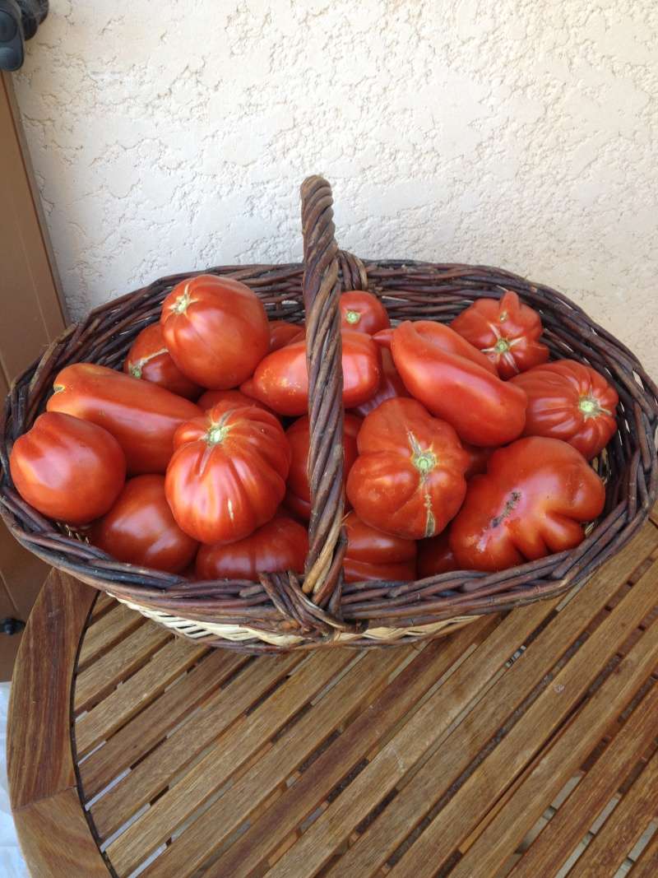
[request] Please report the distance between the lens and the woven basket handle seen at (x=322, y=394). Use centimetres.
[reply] approx. 56.4 centimetres
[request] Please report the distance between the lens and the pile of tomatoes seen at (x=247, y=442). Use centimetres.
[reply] approx. 64.8 centimetres
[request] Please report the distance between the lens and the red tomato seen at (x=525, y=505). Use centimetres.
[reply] approx. 65.5 centimetres
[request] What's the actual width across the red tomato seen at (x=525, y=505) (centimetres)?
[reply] approx. 11.3 centimetres
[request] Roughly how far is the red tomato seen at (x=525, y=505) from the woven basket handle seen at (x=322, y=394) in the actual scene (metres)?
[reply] approx. 0.185 metres
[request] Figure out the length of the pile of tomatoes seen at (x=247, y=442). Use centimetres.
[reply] approx. 44.4 centimetres
